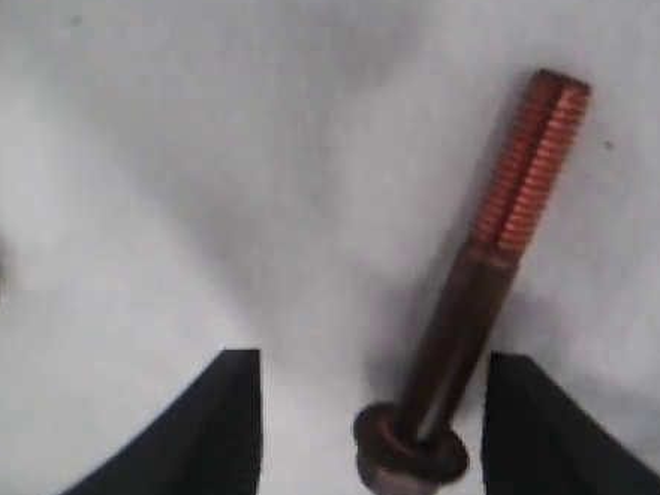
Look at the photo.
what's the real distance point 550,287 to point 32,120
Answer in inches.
about 4 inches
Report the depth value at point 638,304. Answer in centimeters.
about 11 centimeters
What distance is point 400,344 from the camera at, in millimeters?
about 129 millimeters
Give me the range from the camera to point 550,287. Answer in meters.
about 0.12 meters
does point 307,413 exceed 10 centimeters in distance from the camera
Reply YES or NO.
YES
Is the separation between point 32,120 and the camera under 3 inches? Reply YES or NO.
NO
